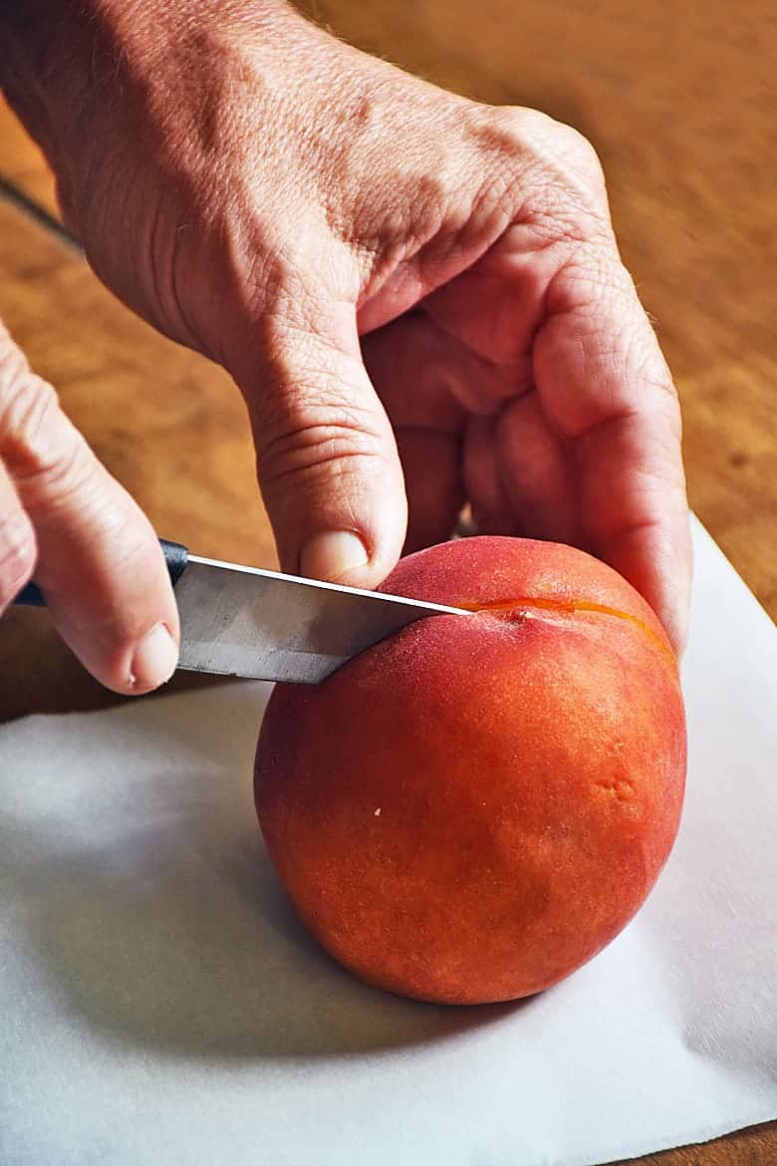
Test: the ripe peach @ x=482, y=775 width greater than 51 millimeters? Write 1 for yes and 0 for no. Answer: 1
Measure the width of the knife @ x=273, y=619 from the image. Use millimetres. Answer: 17 millimeters
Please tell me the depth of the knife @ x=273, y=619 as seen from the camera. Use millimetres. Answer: 335 millimeters
